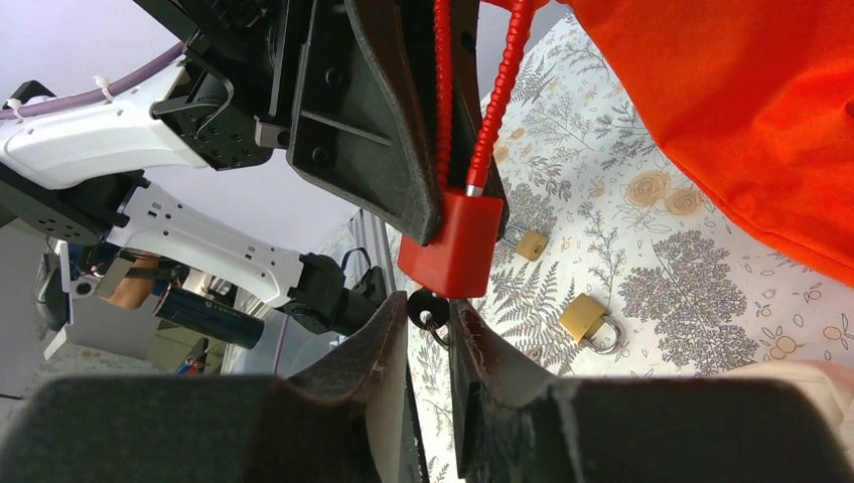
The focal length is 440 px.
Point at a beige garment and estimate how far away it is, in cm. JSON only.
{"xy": [823, 379], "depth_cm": 20.3}
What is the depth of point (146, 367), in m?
2.264
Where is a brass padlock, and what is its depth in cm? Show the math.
Pixel: (582, 319)
Opposite edges: (579, 342), (606, 311)
Apparent size = √((606 − 579)² + (342 − 311)²) = 41 px
Actual size ≈ 3.6 cm
Depth = focal length × actual size / apparent size = 440 × 3.6 / 41 = 38.6 cm
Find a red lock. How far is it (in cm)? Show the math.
Pixel: (449, 266)
Opposite edges: (438, 294), (459, 190)
Apparent size = √((459 − 438)² + (294 − 190)²) = 106 px
Actual size ≈ 3.1 cm
Depth = focal length × actual size / apparent size = 440 × 3.1 / 106 = 12.9 cm
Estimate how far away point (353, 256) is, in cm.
79.4
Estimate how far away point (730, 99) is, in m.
0.287
